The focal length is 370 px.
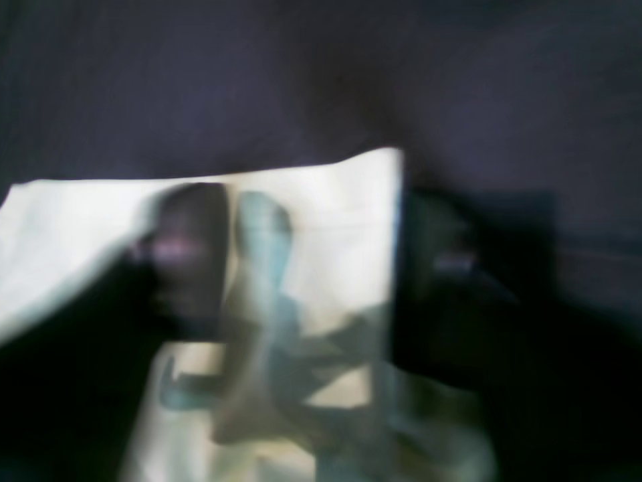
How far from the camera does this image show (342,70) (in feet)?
0.366

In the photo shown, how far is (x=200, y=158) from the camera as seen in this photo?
135 millimetres

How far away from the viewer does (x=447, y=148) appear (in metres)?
0.107

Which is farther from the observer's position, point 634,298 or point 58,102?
point 58,102

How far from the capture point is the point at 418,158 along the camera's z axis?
0.110 m

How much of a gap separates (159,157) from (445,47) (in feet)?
0.350

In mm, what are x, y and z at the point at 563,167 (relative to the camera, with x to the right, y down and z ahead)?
(65, -20, 99)

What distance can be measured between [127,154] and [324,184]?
0.298ft

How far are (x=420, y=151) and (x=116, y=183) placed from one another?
12.1cm

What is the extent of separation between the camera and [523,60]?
9.7cm

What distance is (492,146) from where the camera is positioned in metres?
0.103

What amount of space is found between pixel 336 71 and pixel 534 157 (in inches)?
2.43

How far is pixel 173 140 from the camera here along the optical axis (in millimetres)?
137

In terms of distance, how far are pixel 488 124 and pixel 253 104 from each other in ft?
0.242

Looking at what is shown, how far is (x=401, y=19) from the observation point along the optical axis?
10.4 centimetres

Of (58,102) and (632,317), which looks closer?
(632,317)

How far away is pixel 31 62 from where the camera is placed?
0.153 metres

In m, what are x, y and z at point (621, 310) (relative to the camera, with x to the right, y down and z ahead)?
(0.082, 0.019, 0.101)

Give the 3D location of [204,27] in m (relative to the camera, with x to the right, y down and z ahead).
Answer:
(-0.040, -0.073, 0.124)

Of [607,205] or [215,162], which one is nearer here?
[607,205]

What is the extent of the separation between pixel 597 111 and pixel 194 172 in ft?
0.413
